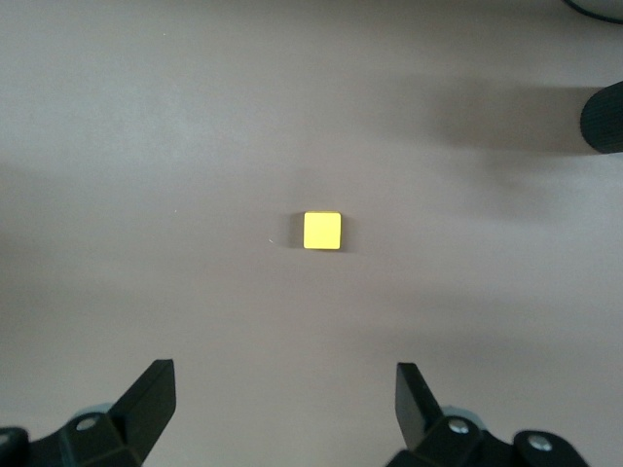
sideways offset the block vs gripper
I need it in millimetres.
The sideways correction needed to align the end effector with the block is 27 millimetres to the right.
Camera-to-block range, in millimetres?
In camera coordinates, the block has a depth of 517 millimetres.
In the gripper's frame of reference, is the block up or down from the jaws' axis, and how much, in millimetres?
In the tool frame, the up-or-down offset from the tool line to the block is 33 millimetres up.
